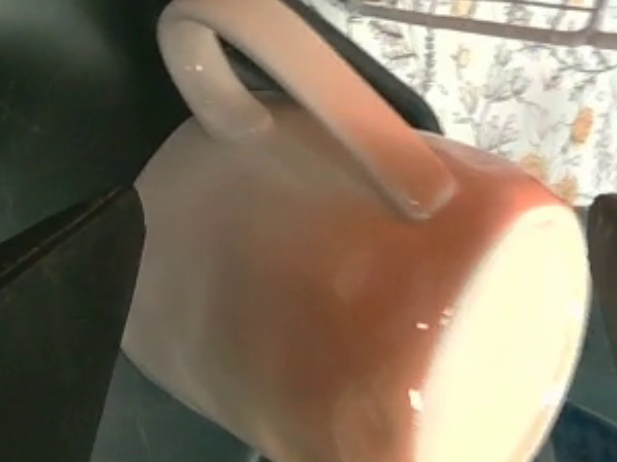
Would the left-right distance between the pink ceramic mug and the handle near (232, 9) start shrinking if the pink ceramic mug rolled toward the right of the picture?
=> no
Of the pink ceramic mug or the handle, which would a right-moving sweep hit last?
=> the pink ceramic mug
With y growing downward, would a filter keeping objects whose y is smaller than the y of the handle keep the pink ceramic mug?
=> no
